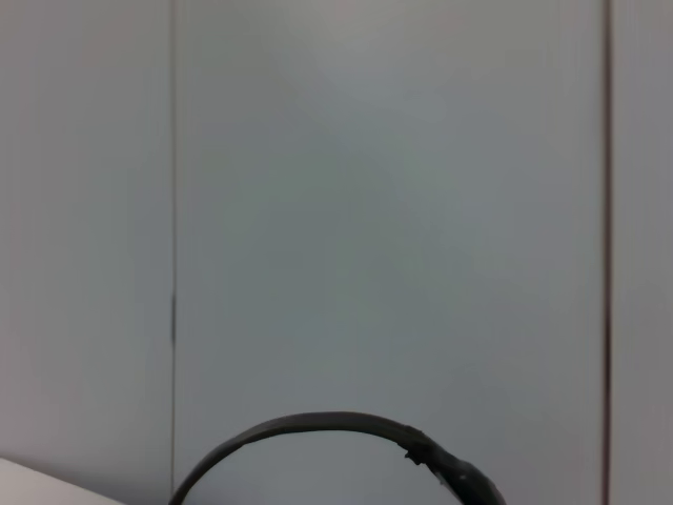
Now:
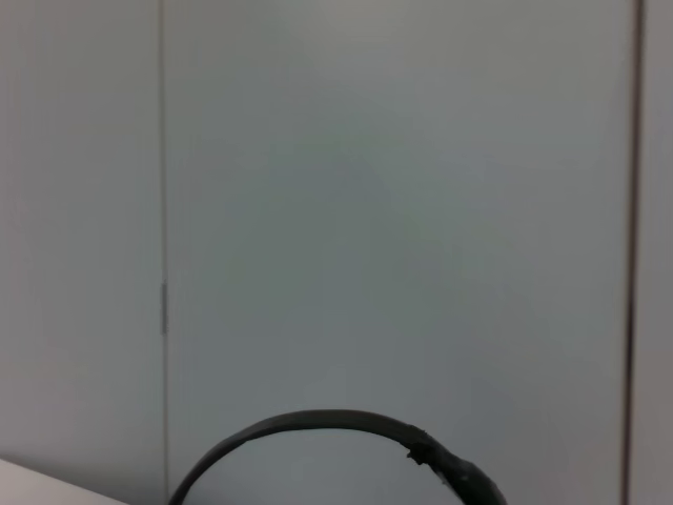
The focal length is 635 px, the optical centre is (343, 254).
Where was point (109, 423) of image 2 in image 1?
[118, 432]
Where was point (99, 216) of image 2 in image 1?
[117, 233]
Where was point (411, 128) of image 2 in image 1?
[411, 158]
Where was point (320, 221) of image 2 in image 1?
[324, 243]
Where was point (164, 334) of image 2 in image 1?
[174, 347]
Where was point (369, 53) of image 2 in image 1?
[374, 88]
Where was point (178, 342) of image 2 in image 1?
[186, 355]
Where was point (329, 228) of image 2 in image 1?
[333, 250]
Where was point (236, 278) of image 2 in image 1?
[243, 295]
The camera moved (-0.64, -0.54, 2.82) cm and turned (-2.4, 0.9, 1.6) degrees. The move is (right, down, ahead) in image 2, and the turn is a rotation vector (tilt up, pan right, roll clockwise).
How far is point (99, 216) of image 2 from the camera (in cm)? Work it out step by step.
In image 1: (117, 233)
Lens distortion: small
Corrected for the turn = (117, 233) rotated by (2.4, -0.9, -1.6) degrees = (104, 213)
Parallax in x = 104 − 99 = 5 px, too small to triangulate
Depth ≈ 61.0 cm
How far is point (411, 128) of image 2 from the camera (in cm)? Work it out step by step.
In image 1: (411, 158)
Lens distortion: small
Corrected for the turn = (411, 158) rotated by (2.4, -0.9, -1.6) degrees = (398, 129)
Parallax in x = 398 − 411 = -13 px
Pixels from centre = 398 − 343 = 55 px
Depth = (focal length × move right − pixels from centre × move ahead) ÷ parallax = (635 × (-0.64) − 55 × 2.82) ÷ (-13) = (-406.4 − 155.1) ÷ (-13) = -561.5 ÷ (-13) = 43.2 cm
